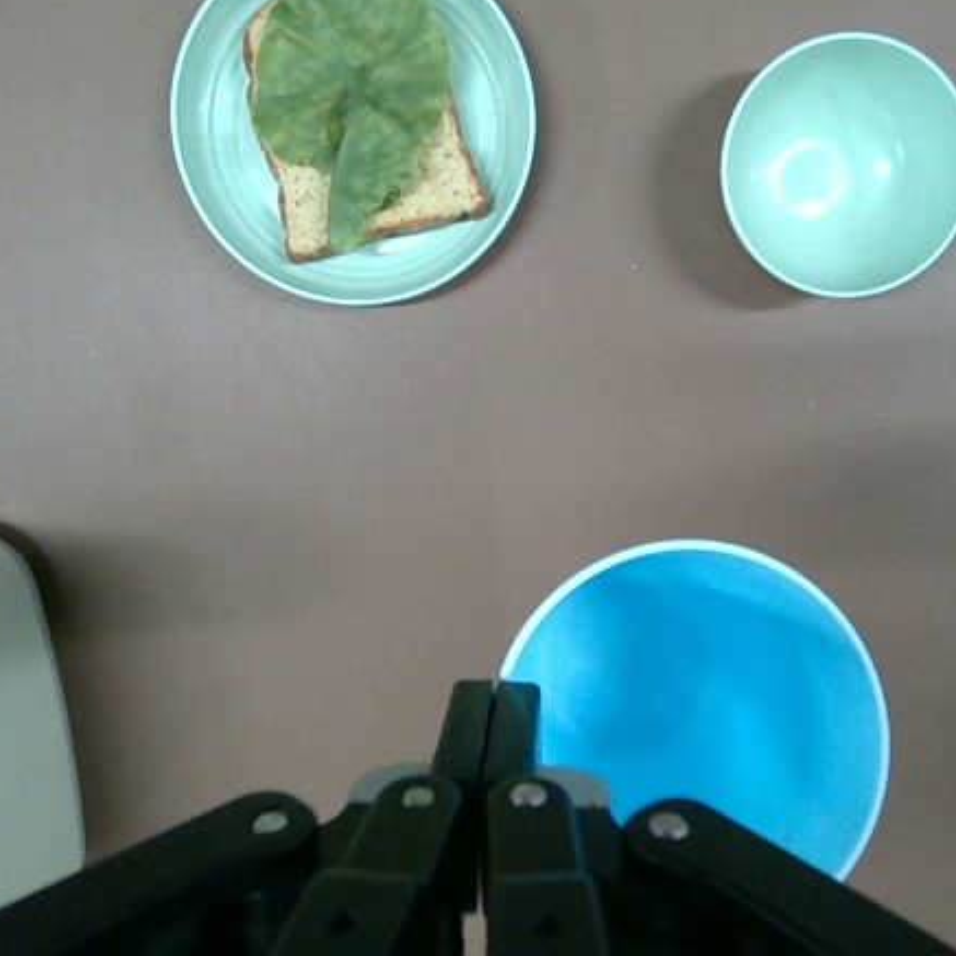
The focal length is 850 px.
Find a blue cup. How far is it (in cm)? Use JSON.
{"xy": [694, 666], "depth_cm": 21.5}
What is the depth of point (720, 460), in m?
0.515
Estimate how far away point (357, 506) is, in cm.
51.4
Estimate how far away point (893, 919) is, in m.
0.092
